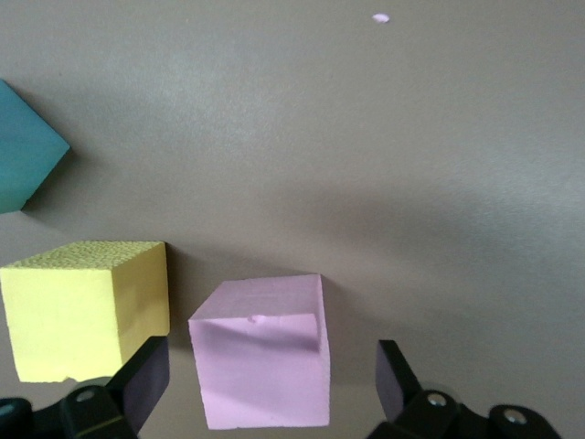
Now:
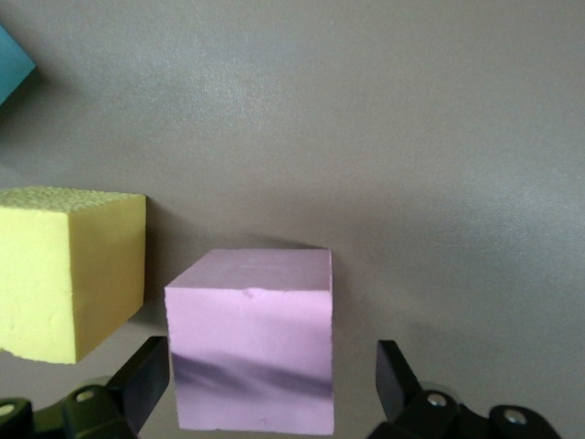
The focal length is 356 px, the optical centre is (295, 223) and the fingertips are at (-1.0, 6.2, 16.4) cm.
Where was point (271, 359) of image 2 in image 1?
[274, 369]
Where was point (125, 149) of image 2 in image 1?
[146, 206]
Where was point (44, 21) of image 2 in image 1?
[74, 111]
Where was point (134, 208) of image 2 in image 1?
[157, 255]
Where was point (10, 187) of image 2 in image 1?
[57, 245]
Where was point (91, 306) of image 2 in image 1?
[132, 338]
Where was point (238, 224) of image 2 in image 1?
[242, 258]
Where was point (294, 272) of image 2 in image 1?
[288, 298]
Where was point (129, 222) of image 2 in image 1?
[154, 267]
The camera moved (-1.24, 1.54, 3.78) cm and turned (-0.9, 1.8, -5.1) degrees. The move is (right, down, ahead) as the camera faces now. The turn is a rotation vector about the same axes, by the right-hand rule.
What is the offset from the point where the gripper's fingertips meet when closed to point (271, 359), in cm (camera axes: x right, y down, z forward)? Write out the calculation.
Same point in image 1: (274, 369)
Lens distortion: small
Corrected for the turn = (274, 369) rotated by (0.9, -1.8, 5.1) degrees = (250, 360)
Parallax in x = 250 − 271 = -21 px
Pixels from centre = 250 − 295 = -45 px
Depth = (focal length × move right − pixels from centre × move ahead) / parallax = (356 × (-1.24) − (-45) × 3.78) / (-21) = (-441.44 − (-170.1)) / (-21) = -271.34 / (-21) = 12.9 cm
Right of the camera = (x − centre x) × depth / focal length = (271 − 295) × 12.9 / 356 = -0.9 cm
Down from the camera = (y − centre y) × depth / focal length = (359 − 223) × 12.9 / 356 = 4.9 cm
From the fingertips = (right, down, depth) − fingertips = (-0.9, 4.9, 12.9) − (-1.0, 6.2, 16.4) = (0.1, -1.3, -3.5) cm
Between the fingers? maybe
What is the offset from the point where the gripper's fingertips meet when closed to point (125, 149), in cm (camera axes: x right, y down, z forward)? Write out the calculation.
Same point in image 1: (146, 206)
Lens distortion: small
Corrected for the turn = (146, 206) rotated by (0.9, -1.8, 5.1) degrees = (135, 186)
Parallax in y = 186 − 149 = 37 px
Pixels from centre = 186 − 223 = -37 px
Depth = (focal length × move down − pixels from centre × move ahead) / parallax = (356 × 1.54 − (-37) × 3.78) / 37 = (548.24 − (-139.86)) / 37 = 688.1 / 37 = 18.6 cm
Right of the camera = (x − centre x) × depth / focal length = (125 − 295) × 18.6 / 356 = -8.9 cm
Down from the camera = (y − centre y) × depth / focal length = (149 − 223) × 18.6 / 356 = -3.9 cm
From the fingertips = (right, down, depth) − fingertips = (-8.9, -3.9, 18.6) − (-1.0, 6.2, 16.4) = (-7.9, -10.1, 2.2) cm
Between the fingers? no
